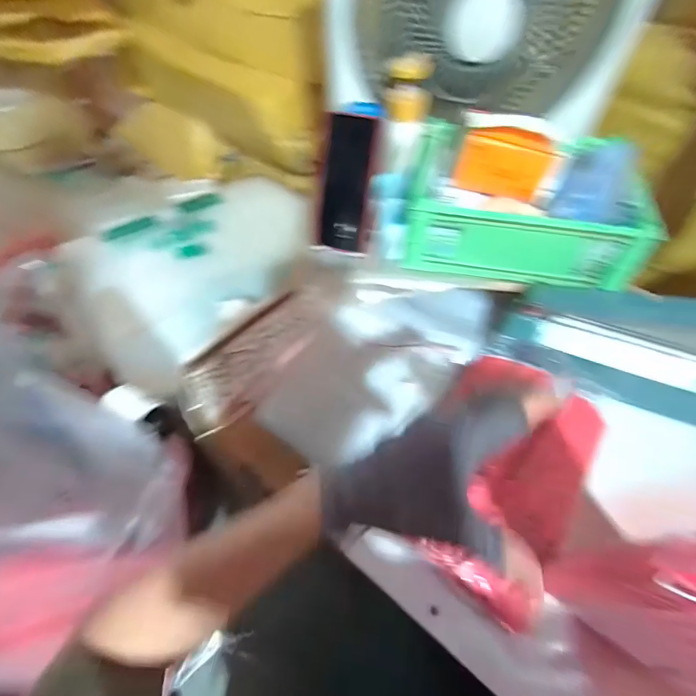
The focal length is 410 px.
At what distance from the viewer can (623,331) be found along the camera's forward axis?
0.598 metres

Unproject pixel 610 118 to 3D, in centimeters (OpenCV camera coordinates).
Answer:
(51.1, -44.6, 78.9)

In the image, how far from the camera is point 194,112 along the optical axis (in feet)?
4.672

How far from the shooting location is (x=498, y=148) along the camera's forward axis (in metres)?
0.519

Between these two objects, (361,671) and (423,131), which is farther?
(423,131)

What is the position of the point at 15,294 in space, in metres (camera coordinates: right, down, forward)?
(-0.769, -0.124, 0.940)

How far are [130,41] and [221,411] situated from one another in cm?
114.6

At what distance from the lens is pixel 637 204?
18.90 inches

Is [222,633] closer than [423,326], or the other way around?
[423,326]

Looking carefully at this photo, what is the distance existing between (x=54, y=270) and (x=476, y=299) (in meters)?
0.891

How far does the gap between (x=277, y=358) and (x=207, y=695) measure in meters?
0.650

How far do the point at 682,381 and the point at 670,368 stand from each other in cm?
2.4

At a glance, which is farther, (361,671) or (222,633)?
(222,633)

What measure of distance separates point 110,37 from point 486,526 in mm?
1437

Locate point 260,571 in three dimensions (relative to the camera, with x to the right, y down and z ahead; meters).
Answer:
(-0.059, 0.151, 0.273)

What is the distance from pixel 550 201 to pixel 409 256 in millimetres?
210

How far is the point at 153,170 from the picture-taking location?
1.545 m

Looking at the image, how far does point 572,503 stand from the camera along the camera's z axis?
17.71 inches

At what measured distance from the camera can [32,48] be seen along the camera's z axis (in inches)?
39.83

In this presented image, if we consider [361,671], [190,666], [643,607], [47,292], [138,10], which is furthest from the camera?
[138,10]

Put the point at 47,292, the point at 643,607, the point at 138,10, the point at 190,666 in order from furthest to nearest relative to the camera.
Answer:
the point at 138,10, the point at 47,292, the point at 190,666, the point at 643,607

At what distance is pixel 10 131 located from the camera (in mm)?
1175

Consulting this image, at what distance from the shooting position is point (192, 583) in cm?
25.5
